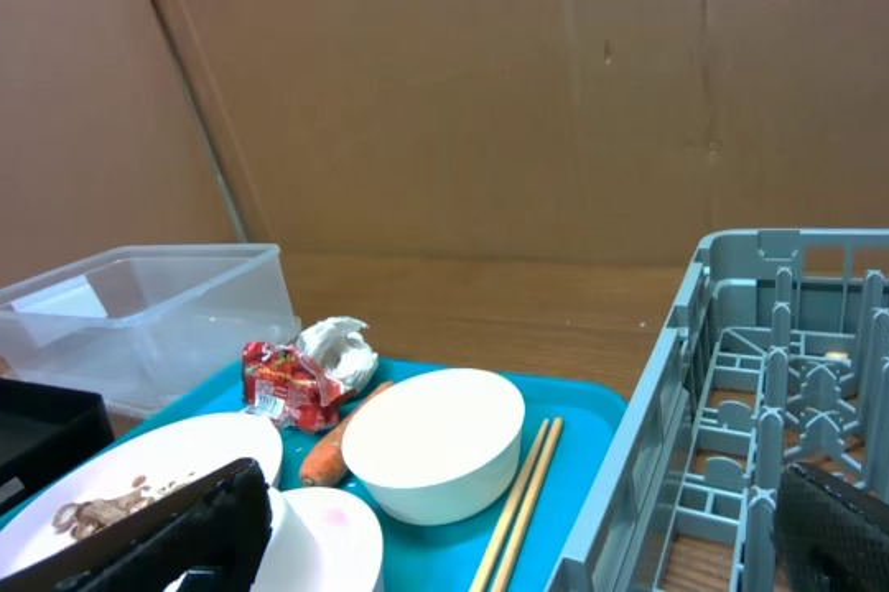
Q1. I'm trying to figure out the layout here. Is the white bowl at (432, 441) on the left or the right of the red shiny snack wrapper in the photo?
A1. Right.

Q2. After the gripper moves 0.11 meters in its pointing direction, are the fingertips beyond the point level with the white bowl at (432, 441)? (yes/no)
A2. No.

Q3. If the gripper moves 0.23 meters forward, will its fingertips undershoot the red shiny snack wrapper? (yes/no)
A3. Yes.

